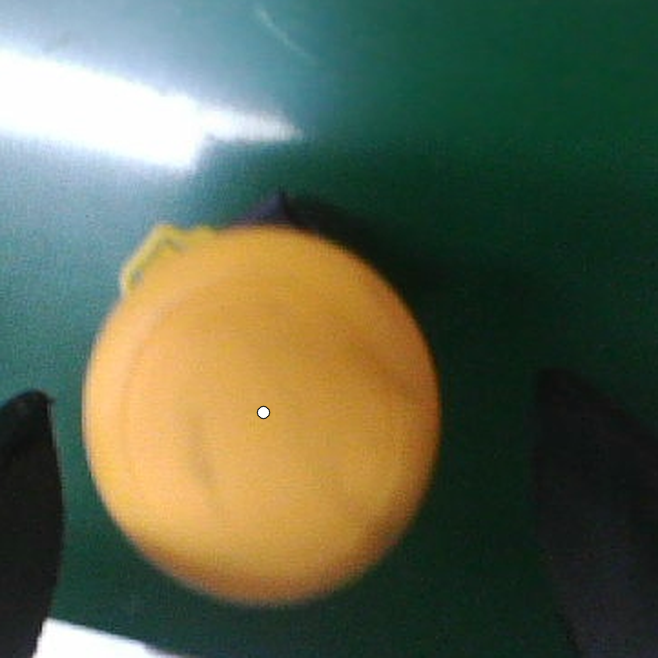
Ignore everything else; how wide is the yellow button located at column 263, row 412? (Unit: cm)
4.1

